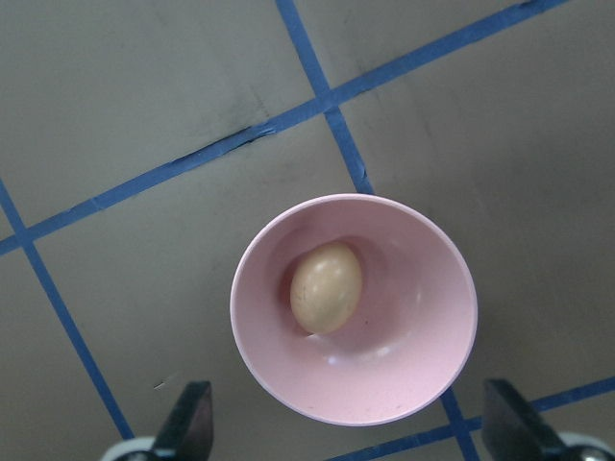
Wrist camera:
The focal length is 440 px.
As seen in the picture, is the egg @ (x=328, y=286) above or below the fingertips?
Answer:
above
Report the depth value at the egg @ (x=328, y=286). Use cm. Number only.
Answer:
26.3
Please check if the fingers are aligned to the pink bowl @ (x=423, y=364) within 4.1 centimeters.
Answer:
no
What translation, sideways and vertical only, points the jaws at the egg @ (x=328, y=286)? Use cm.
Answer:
left by 0.2, then up by 1.4
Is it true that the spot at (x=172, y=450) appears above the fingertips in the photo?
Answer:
no
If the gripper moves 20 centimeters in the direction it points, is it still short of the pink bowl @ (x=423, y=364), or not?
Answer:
no
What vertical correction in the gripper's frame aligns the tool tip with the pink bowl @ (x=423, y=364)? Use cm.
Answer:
down by 3.2
